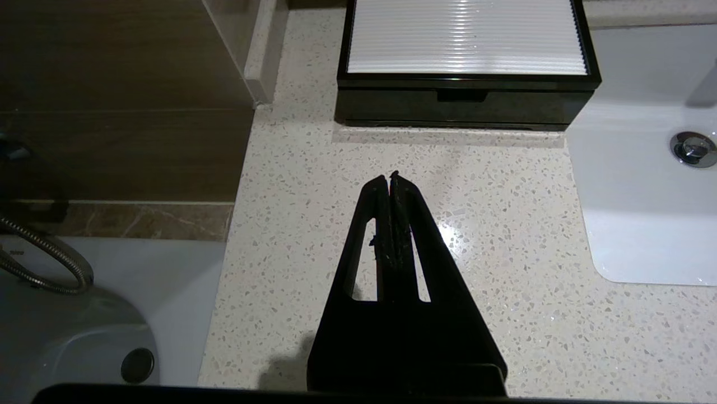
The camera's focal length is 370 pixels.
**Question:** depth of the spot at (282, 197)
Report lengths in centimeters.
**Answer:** 34.4

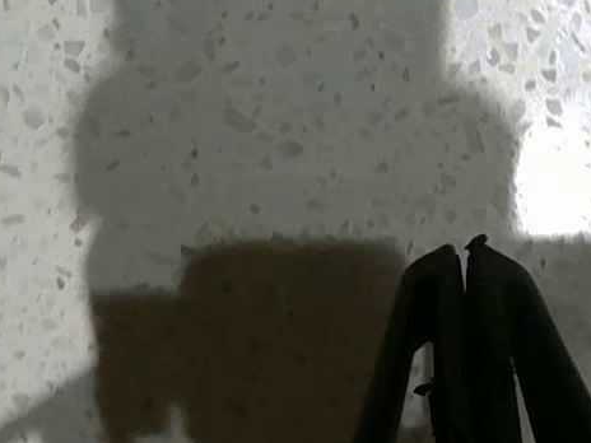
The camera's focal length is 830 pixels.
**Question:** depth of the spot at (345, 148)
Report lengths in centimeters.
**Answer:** 17.8

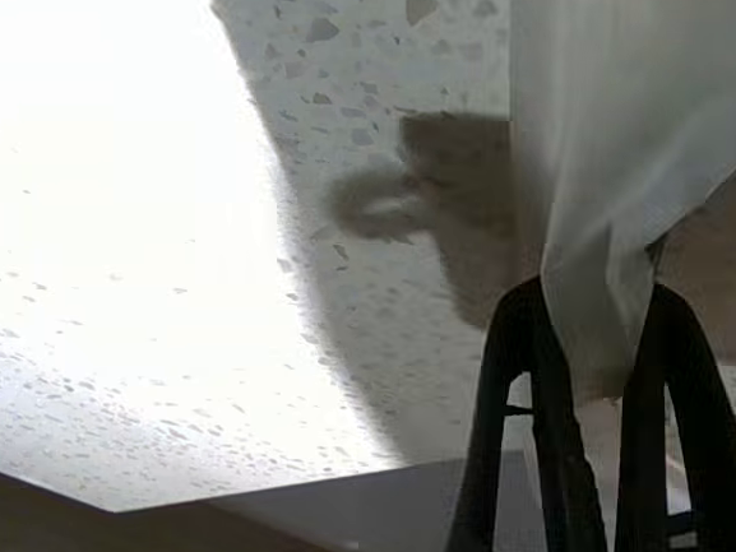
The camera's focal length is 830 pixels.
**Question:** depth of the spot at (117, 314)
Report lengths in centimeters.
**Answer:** 18.7

